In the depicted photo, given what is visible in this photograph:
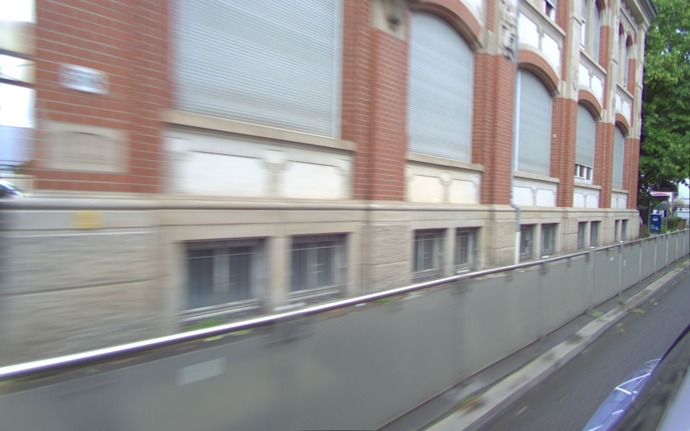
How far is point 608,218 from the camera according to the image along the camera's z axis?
528 inches

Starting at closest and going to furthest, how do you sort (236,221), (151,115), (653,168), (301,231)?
(151,115), (236,221), (301,231), (653,168)

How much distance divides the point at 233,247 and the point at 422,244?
363 centimetres

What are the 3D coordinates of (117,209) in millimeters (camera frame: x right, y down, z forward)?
(-1960, -18, 3136)

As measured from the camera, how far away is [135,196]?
10.8 feet

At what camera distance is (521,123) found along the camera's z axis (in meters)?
9.28

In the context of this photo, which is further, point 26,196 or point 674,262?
point 674,262

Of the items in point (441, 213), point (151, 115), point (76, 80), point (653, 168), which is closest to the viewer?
point (76, 80)

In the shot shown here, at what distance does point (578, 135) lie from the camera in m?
11.9

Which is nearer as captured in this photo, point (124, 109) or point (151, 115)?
point (124, 109)

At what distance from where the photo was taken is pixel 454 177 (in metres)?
7.05

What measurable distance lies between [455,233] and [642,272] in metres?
3.96

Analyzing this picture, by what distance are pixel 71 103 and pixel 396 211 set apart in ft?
13.4

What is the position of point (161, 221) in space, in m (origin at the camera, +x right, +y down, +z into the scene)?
(-1.74, 0.10, 3.46)

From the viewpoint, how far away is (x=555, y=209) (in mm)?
10082

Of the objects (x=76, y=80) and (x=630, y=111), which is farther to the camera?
(x=630, y=111)

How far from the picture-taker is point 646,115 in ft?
62.0

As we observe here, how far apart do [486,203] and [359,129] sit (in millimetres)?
3922

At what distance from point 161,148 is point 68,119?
0.76 meters

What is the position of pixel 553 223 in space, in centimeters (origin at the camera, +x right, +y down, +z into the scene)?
(627, 33, 1047)

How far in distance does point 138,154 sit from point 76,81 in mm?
738

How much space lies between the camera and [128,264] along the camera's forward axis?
3.15 metres

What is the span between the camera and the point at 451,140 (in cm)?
729
